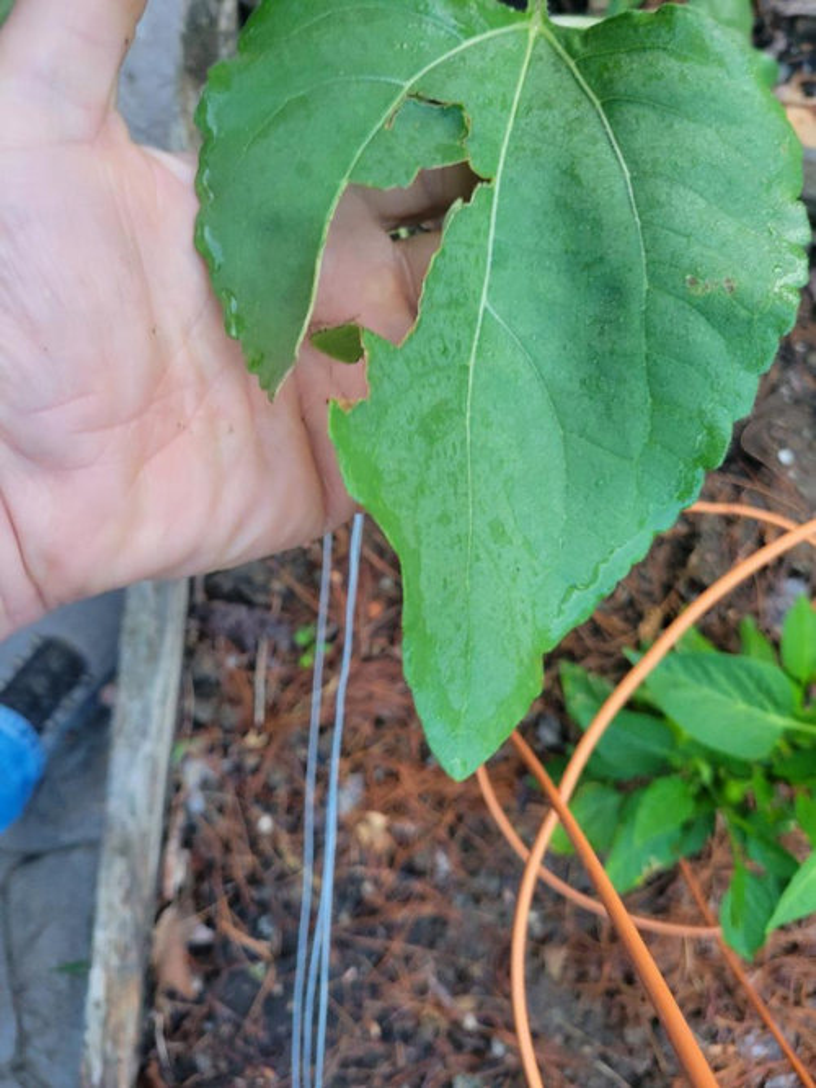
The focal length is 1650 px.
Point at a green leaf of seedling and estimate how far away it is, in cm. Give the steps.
Position in the image: (727, 701)
Edges: (650, 677), (803, 727)
Size in pixels = sqrt((803 - 650)^2 + (727 - 677)^2) = 161 px
Real size ≈ 6.5 cm
Distance from the camera = focal length * real size / size in pixels = 1650 * 6.5 / 161 = 66.6 cm
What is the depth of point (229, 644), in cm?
81.5
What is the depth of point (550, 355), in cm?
53.5
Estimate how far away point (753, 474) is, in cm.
81.4
